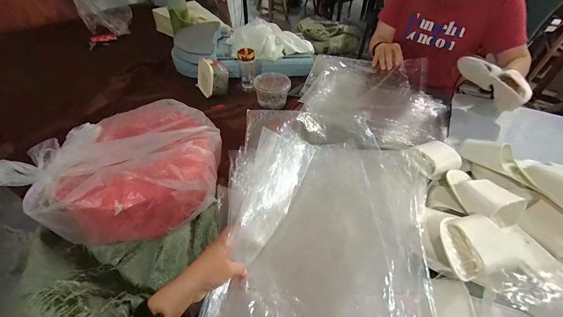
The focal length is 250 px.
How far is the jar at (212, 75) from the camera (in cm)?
84.7
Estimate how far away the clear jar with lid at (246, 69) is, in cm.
86.0
